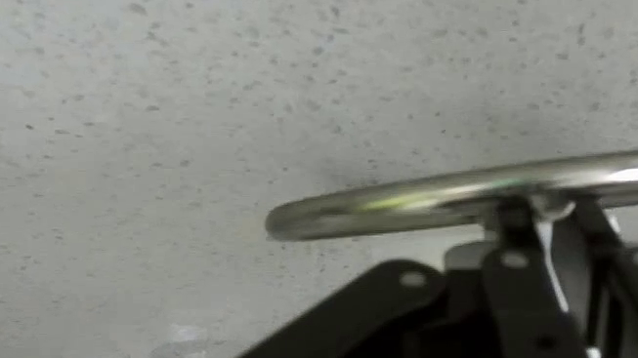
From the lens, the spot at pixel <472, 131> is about 23.2cm away.
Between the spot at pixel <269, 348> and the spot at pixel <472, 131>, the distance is 14.5cm.
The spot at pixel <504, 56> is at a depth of 19.6cm.
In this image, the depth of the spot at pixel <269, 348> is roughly 10.4cm.
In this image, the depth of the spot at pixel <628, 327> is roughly 11.1cm.
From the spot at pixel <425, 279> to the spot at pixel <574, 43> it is 10.4cm.
